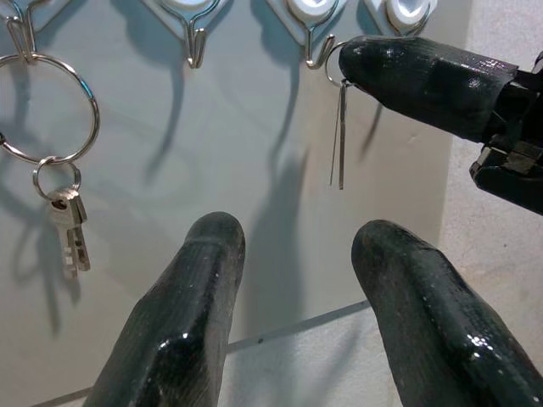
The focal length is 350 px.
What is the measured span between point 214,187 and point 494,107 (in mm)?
126

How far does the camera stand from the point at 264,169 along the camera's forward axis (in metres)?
0.189

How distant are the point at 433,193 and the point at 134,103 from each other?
0.208 m

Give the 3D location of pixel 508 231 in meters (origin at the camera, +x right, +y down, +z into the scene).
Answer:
(0.214, 0.028, 0.320)

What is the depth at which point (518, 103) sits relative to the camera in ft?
0.394

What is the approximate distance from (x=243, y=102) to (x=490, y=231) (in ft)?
0.844

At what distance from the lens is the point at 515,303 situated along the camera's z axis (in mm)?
365

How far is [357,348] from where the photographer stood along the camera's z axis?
27.2 cm

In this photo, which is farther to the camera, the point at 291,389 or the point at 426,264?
the point at 291,389

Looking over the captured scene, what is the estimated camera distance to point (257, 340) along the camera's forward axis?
0.225 meters

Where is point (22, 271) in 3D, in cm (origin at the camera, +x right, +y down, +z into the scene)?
(-11.4, 3.1, 15.1)

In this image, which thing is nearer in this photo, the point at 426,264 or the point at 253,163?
the point at 426,264

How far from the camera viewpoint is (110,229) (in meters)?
0.161

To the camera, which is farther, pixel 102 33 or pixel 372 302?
pixel 102 33

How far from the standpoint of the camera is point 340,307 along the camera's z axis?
24.8 cm

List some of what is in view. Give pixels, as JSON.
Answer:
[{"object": "thin key", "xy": [342, 137]}]

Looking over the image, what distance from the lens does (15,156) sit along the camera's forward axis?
0.138 metres

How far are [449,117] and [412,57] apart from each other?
0.027m
